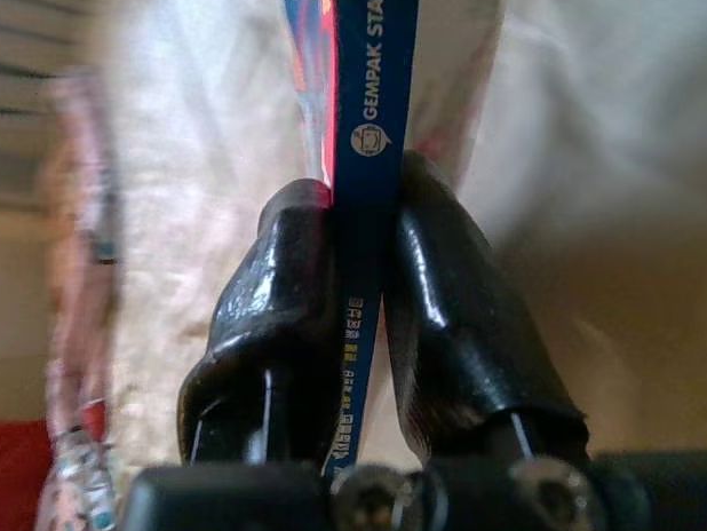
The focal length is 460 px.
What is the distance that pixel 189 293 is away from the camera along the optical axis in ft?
1.26

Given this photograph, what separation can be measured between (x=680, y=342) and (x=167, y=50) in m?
0.55

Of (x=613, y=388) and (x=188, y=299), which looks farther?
(x=188, y=299)

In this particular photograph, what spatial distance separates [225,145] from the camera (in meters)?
0.35

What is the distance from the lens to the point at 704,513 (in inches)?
2.02

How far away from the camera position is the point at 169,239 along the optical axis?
0.44 metres

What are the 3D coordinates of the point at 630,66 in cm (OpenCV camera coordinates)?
(7.6, -5.4, 12.4)

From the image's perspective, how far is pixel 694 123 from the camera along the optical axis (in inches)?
4.38

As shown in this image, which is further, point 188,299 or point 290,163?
point 188,299

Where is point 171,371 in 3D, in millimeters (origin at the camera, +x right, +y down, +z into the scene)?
(-165, 96, 410)

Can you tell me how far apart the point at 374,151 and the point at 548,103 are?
0.10m

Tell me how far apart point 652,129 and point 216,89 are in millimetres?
336

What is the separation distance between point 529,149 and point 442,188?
0.08 meters

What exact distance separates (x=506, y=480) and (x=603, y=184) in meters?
0.10

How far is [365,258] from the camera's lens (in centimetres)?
7.9

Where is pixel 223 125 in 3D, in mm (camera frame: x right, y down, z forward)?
(-102, -110, 355)

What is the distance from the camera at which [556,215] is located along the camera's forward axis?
5.29 inches

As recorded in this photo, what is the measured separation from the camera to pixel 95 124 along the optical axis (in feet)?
2.69

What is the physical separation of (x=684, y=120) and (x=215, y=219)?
1.001 feet

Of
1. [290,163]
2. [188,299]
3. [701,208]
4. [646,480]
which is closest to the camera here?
[646,480]

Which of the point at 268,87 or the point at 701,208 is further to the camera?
the point at 268,87

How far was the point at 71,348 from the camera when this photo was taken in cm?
73.6

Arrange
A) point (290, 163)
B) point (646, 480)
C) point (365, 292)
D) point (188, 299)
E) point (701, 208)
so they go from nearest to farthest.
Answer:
point (646, 480) < point (365, 292) < point (701, 208) < point (290, 163) < point (188, 299)
